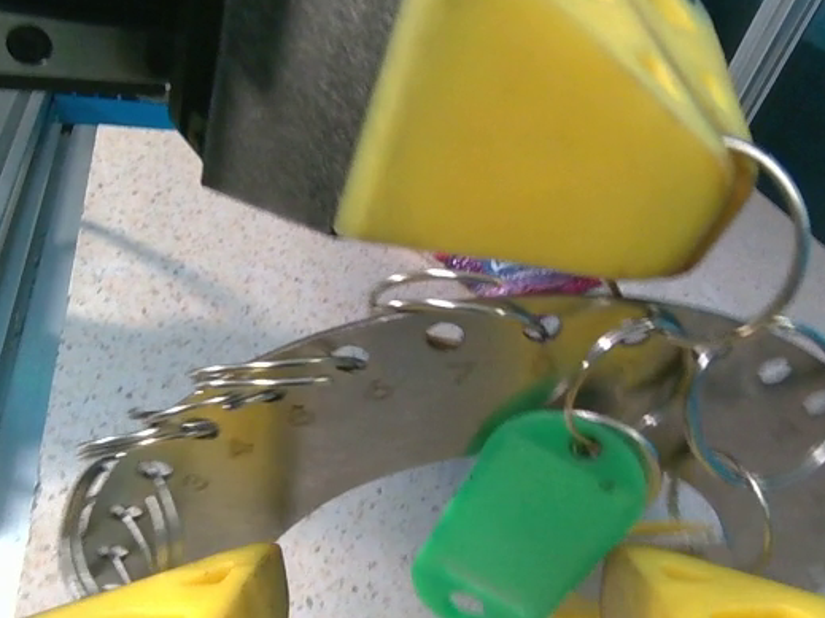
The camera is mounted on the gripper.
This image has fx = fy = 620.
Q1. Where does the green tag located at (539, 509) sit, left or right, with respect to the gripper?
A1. right

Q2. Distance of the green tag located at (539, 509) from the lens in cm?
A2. ~9.0 cm

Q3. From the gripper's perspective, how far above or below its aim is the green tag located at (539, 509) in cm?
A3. up 1.1 cm

